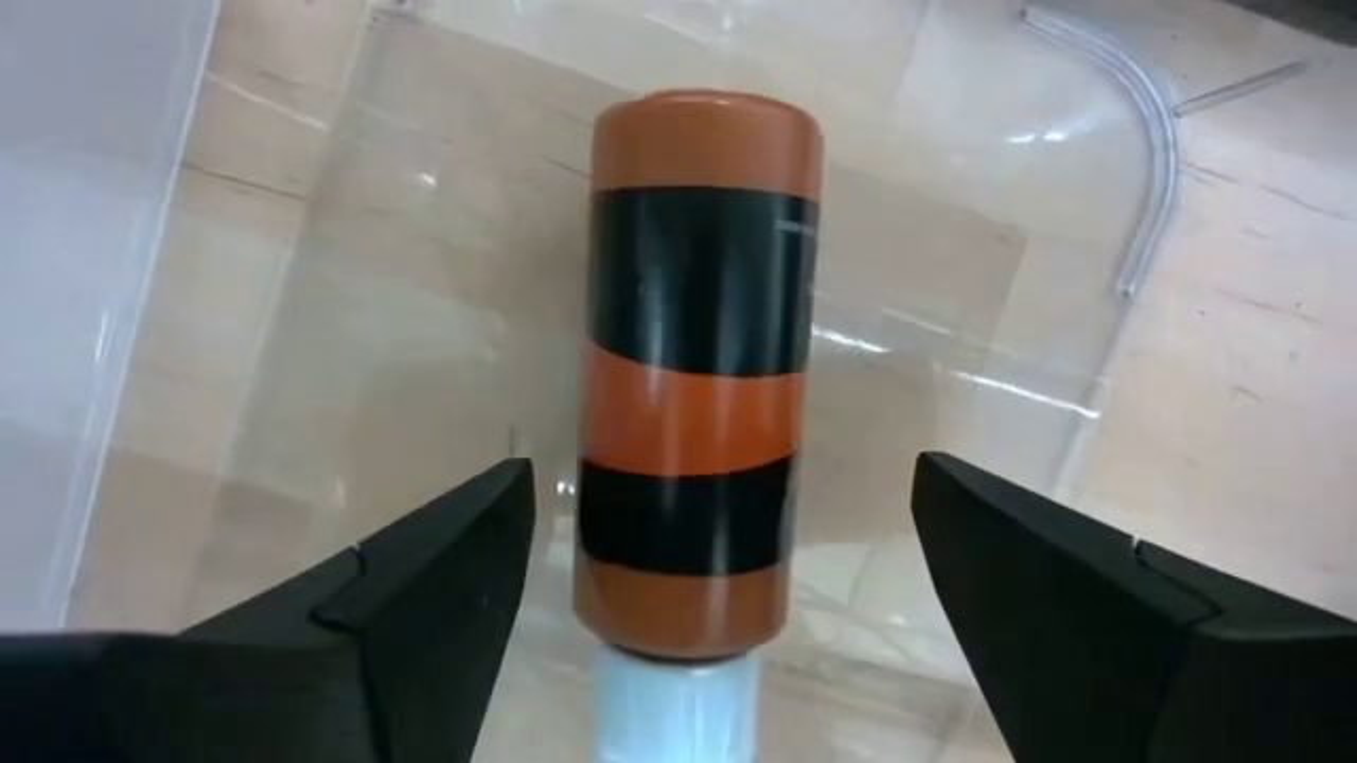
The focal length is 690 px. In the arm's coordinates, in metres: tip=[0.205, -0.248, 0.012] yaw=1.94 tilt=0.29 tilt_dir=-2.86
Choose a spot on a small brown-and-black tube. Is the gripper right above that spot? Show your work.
Small brown-and-black tube: pixel (709, 157)
Going straight down, the gripper lands at: (741, 495)
Offset right in the image ≈ -0.007 m
Offset up in the image ≈ 0.048 m
Image right, in the arm's axes = (cos(yaw), sin(yaw)) = (cos(1.94), sin(1.94)) = (-0.361, 0.933)
Image up, in the arm's axes = (-sin(yaw), cos(yaw)) = (-0.933, -0.361)
Move = offset right × image right + offset up × image up = -0.007 × (-0.361, 0.933) + 0.048 × (-0.933, -0.361) = (-0.042, -0.024) m
Target = tip + move = (0.205, -0.248) + (-0.042, -0.024) = (0.163, -0.272) m
Length of the move = √((-0.042)² + (-0.024)²) = 0.048 m
Lined up (within 0.02 m)? 0.048 ≥ 0.02, so no
